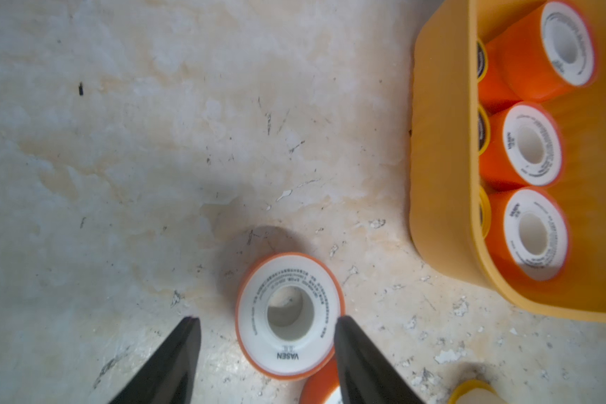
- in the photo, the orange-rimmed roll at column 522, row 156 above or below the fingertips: above
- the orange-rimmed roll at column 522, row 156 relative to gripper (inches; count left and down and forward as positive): -8.6, -0.9, 5.3
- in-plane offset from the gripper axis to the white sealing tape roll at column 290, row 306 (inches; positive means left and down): -0.5, 2.3
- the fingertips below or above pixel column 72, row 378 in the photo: above
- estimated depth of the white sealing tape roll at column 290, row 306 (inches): 6.8
